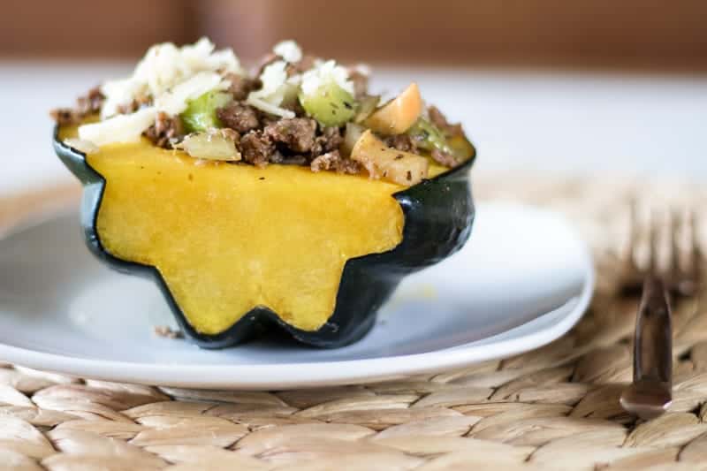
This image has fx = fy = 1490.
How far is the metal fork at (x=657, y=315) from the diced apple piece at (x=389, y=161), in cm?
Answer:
~11.1 cm
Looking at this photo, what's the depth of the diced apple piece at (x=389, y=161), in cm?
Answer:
Approximately 48.2 cm.
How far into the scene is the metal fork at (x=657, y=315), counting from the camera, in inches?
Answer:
About 20.2 in.
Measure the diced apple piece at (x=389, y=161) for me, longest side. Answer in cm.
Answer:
close to 2.6 cm
